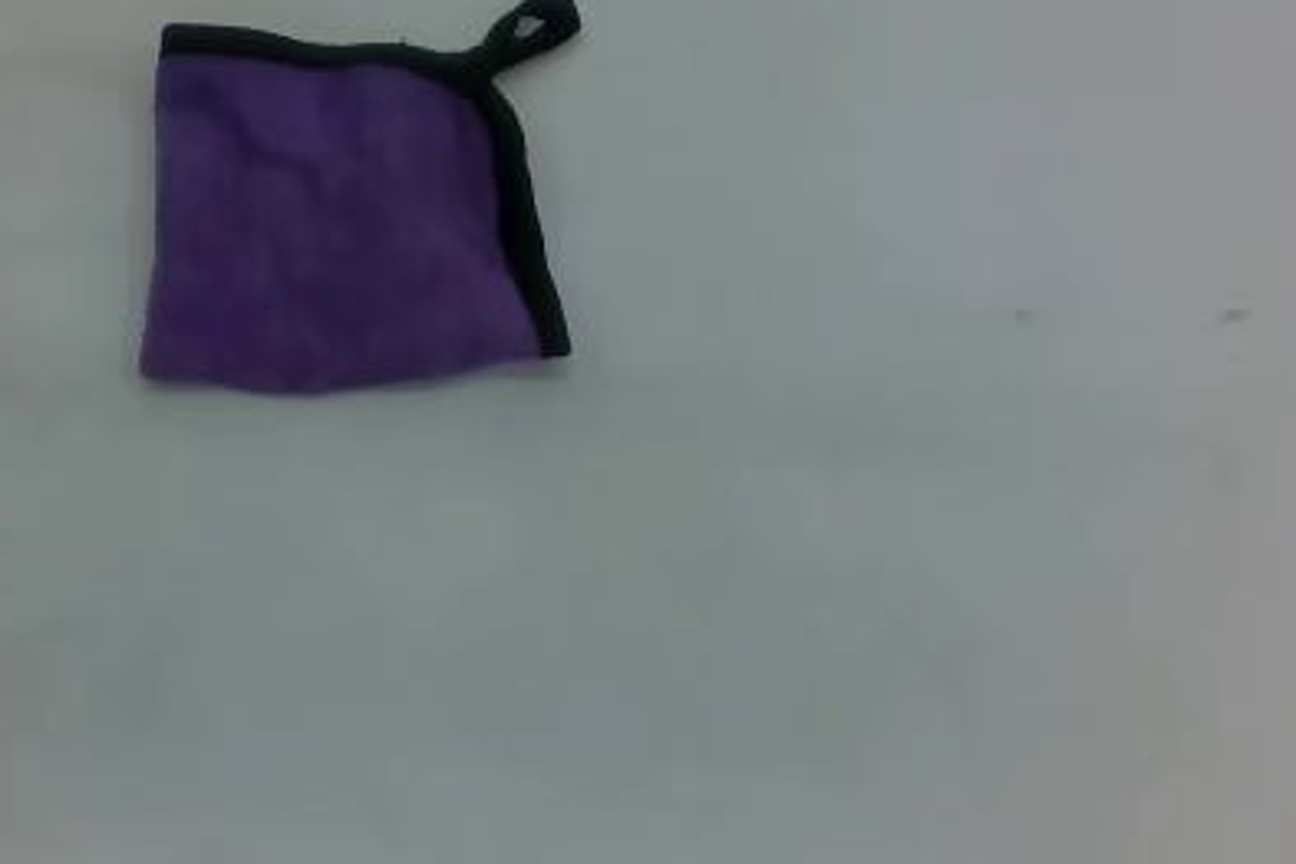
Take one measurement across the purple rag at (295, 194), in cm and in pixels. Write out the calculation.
Physical span ≈ 10.6 cm
Edges: (159, 194), (532, 194)
Apparent span = 532 − 159 = 373 px
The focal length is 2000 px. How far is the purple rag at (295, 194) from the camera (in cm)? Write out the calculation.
Distance = focal length × physical span / apparent span = 2000 × 10.6 / 373 = 56.8 cm
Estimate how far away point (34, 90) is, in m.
0.600
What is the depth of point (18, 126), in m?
0.593
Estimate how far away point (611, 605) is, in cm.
52.1
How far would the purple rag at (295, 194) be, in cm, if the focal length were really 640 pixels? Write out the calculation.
Distance = focal length × physical span / apparent span = 640 × 10.6 / 373 = 18.2 cm
